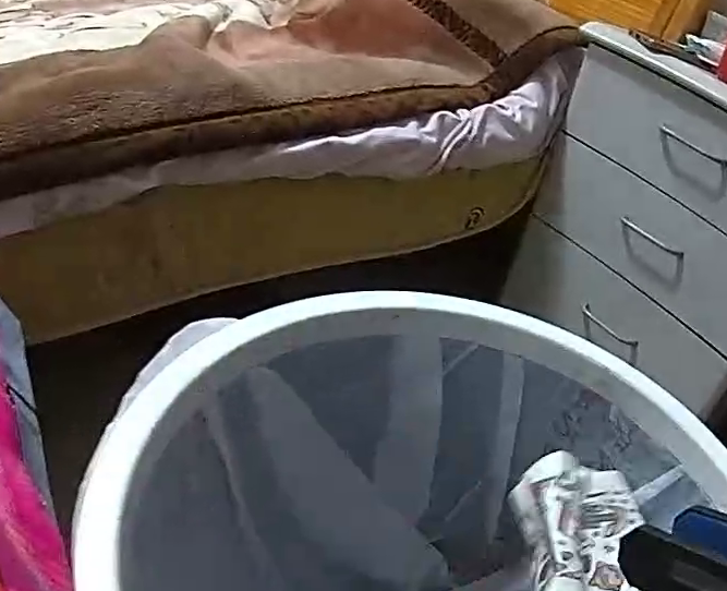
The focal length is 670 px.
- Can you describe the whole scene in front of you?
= I'm looking at a bedroom, with a large white-rimmed round bin in the foreground and a crumpled white item with a printed pattern near the dark gripper at the lower right. Behind the bin is a bed with a brown blanket and a pale sheet, and a light-colored set of drawers stands beside it on the right. Something bright pink shows at the left edge.
- What's the spatial distance between the white round trash bin near (x=124, y=453) and the spot near (x=594, y=550)? Report lengths in centimetres. Just the number.
= 15.3
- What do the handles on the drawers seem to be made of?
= They seem to be made of metal.
- Can you tell how far the bed near (x=145, y=50) is from the camera? Report lengths in centimetres. Just the number.
= 66.3
- is the spot near (x=594, y=550) further away than 10 centimeters from cam
= yes
